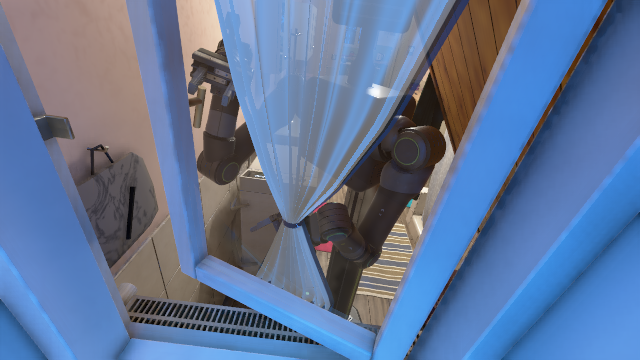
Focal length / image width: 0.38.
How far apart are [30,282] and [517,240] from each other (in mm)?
442

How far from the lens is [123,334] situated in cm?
39.5

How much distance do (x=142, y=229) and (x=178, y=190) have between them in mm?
438

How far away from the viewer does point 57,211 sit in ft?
0.87

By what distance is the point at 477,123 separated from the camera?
0.21 m

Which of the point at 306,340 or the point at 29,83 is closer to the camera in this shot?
the point at 29,83

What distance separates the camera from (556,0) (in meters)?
0.16

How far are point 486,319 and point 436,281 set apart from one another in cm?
5.6

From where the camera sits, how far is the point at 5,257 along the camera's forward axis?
0.23 metres

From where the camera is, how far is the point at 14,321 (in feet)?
0.89

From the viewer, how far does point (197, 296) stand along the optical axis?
4.169ft

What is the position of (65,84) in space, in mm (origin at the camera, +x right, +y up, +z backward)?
(-482, 181, -498)

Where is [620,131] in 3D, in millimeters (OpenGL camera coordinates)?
(178, 29, -156)

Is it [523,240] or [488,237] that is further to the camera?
[488,237]

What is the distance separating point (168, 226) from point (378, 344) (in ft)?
2.69

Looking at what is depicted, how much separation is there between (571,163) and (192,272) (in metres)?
0.56

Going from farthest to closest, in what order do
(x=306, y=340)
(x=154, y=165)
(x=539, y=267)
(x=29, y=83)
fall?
1. (x=154, y=165)
2. (x=306, y=340)
3. (x=29, y=83)
4. (x=539, y=267)

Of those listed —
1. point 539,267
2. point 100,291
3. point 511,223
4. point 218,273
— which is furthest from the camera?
point 218,273

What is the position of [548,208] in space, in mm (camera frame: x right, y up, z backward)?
(170, -21, -196)

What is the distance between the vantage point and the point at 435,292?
29.8cm

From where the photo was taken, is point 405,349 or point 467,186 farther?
point 405,349

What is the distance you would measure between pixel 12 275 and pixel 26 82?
0.18 metres

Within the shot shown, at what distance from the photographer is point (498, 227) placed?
245mm
